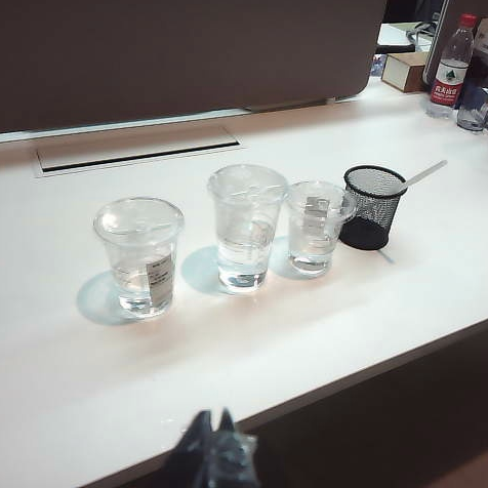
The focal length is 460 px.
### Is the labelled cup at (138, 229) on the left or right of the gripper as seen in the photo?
For the labelled cup at (138, 229), it's left.

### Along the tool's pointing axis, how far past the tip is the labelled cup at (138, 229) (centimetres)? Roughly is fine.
38 centimetres from the fingertips.

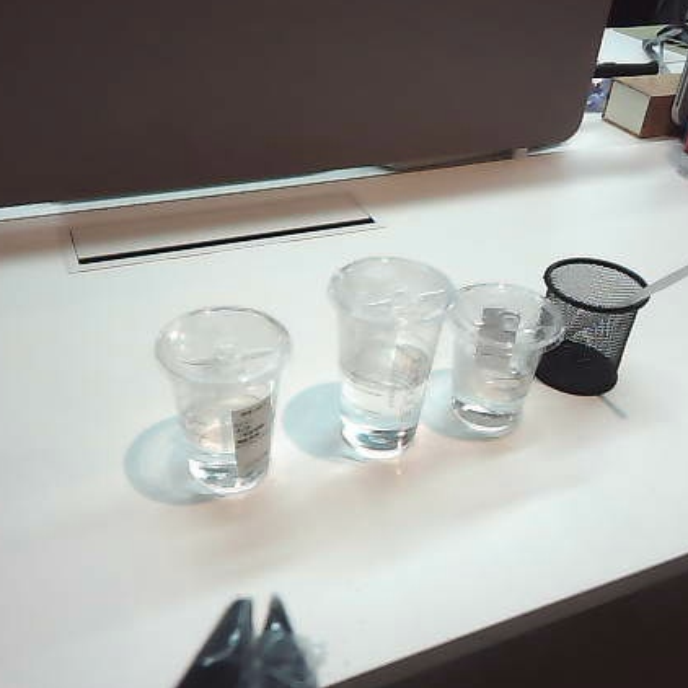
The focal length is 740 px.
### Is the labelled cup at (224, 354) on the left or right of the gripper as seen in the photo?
For the labelled cup at (224, 354), it's left.

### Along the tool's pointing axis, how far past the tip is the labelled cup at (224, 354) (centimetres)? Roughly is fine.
38 centimetres from the fingertips.

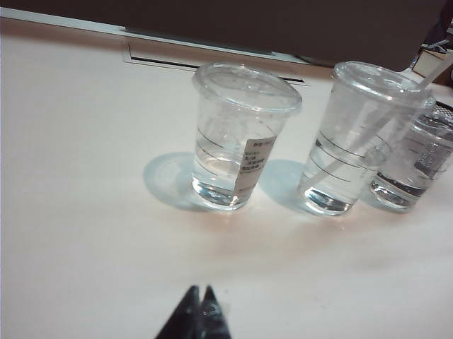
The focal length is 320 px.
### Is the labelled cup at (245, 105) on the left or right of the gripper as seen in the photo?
For the labelled cup at (245, 105), it's right.

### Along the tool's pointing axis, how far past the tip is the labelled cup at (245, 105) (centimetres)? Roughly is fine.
18 centimetres from the fingertips.

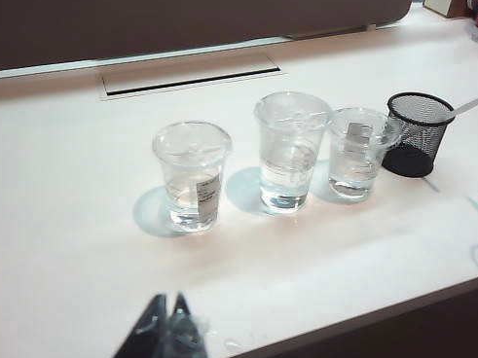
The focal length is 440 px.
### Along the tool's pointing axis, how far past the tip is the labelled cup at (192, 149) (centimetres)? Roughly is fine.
38 centimetres from the fingertips.

